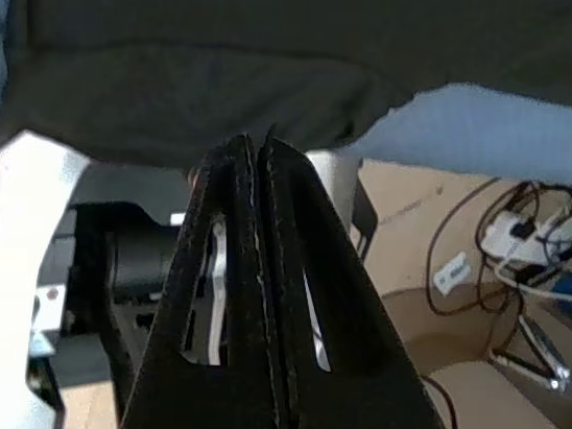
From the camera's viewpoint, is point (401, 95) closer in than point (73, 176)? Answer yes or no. yes
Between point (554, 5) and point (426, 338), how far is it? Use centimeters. 115.6 cm
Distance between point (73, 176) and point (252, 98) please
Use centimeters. 37.0 cm
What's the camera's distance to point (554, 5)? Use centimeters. 29.1 cm
